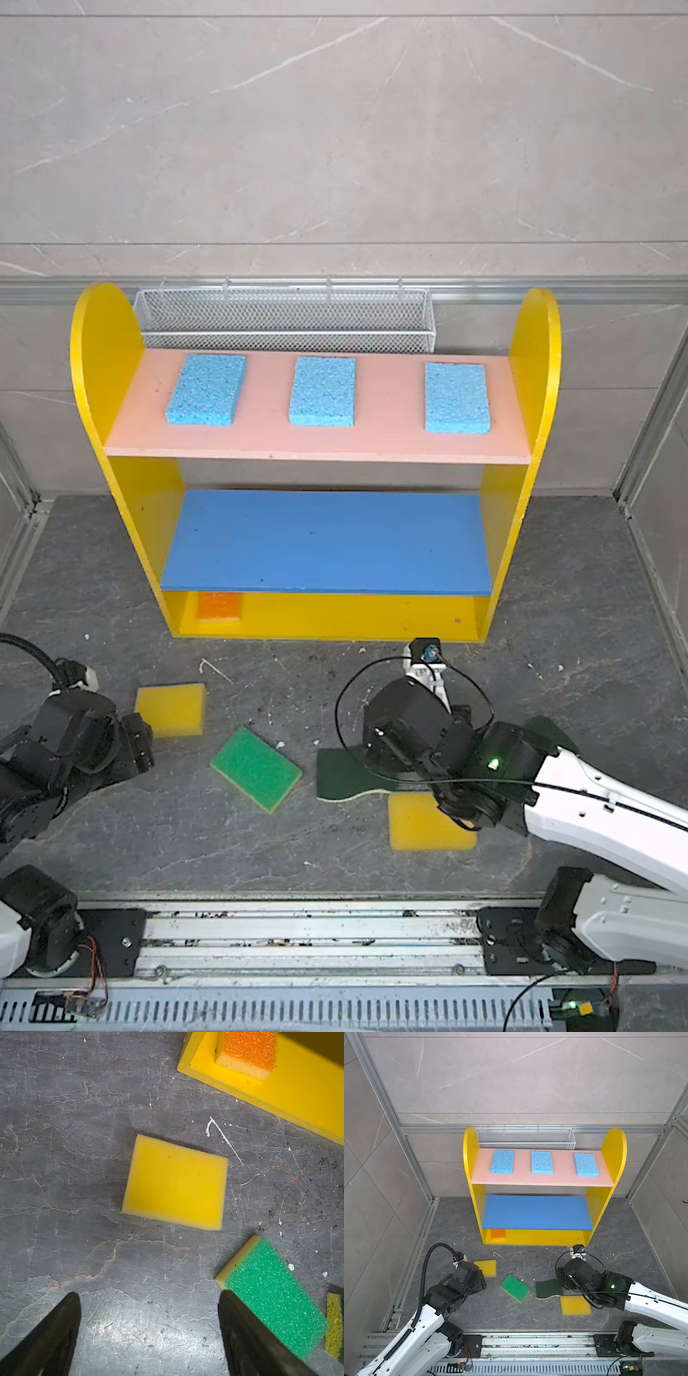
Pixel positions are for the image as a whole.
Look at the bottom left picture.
Determine if the end effector, advanced 5.4 in along its pointing direction, would still be short of the yellow sponge at pixel (174, 1183).
nope
Is the yellow sponge at pixel (174, 1183) to your left, gripper-wise?
nope
